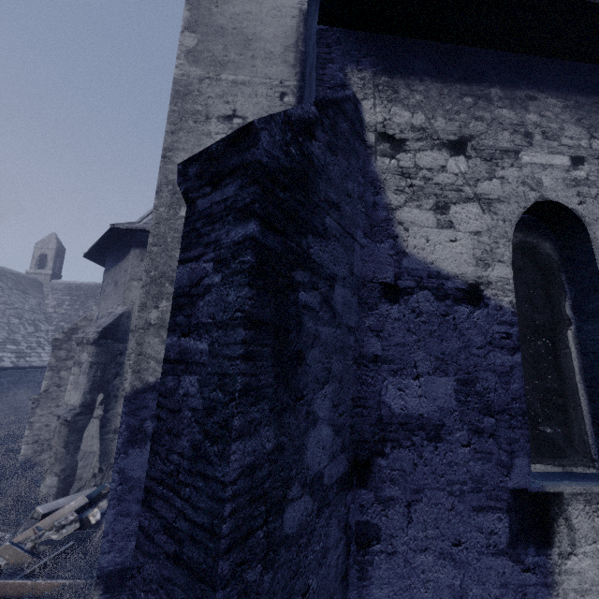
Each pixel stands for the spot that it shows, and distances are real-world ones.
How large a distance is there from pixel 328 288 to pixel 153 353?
3578 millimetres

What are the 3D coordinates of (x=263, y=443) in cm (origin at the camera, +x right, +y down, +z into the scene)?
(-18, 70, 146)

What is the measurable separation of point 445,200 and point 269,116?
1993 millimetres

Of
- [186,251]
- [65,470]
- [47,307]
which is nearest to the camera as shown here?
[186,251]

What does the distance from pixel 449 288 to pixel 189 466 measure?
2.45 m

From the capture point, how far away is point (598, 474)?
282 cm

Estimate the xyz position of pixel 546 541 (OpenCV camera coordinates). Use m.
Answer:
(1.95, 1.92, 2.37)

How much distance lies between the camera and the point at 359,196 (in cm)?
270

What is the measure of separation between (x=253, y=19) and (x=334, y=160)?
6.16m

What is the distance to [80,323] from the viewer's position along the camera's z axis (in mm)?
10438

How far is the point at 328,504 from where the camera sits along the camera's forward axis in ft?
6.45

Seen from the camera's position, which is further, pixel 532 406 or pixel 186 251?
pixel 532 406

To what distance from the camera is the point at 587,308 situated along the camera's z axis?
301 centimetres

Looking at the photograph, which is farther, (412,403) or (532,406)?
(532,406)

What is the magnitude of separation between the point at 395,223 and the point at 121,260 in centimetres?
969

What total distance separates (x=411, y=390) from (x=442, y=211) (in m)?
1.70

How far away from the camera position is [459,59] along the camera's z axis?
3248 mm

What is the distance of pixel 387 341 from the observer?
101 inches

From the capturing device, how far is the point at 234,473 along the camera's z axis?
128 centimetres

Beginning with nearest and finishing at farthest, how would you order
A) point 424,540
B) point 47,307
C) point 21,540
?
point 424,540
point 21,540
point 47,307

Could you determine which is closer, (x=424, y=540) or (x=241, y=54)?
(x=424, y=540)

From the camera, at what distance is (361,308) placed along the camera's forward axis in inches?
102

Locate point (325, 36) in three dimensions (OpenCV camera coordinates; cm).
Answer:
(27, -276, 313)
